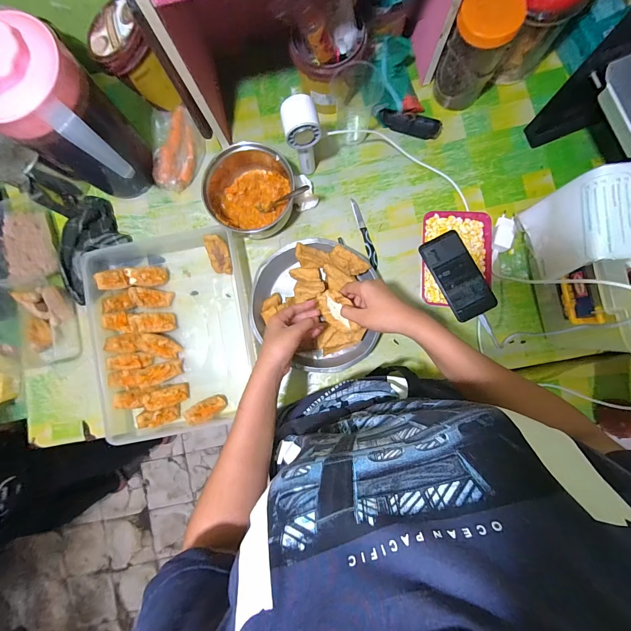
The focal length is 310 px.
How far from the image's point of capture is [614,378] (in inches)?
23.01

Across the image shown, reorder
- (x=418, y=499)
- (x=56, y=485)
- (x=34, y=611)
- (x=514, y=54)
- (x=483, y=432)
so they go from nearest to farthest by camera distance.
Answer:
(x=418, y=499) < (x=483, y=432) < (x=514, y=54) < (x=56, y=485) < (x=34, y=611)

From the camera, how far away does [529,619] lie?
132 millimetres

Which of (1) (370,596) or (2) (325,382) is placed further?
(2) (325,382)

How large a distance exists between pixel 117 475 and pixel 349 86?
1.641 m

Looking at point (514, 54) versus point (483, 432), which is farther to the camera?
point (514, 54)

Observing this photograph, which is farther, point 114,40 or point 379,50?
point 379,50

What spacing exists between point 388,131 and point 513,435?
0.614 meters

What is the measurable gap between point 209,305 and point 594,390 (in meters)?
0.767

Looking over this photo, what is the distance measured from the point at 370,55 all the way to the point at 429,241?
1.309 feet

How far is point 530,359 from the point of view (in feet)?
1.920

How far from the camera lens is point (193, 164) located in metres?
0.641

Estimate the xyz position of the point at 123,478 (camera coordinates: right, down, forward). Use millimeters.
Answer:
(-834, 708, 1349)

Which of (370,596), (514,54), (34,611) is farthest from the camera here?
(34,611)

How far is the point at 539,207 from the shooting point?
48.3 cm

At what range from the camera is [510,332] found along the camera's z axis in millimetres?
583

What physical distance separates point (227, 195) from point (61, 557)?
1783 millimetres

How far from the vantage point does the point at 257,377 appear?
0.406 metres

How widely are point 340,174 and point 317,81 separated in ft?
0.525

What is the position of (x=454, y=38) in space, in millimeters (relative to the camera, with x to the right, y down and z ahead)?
(232, -461, 517)

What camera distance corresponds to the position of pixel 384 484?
0.683 feet

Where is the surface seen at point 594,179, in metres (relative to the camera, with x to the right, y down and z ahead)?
(0.363, -0.177, 0.404)

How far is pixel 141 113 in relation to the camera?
659mm
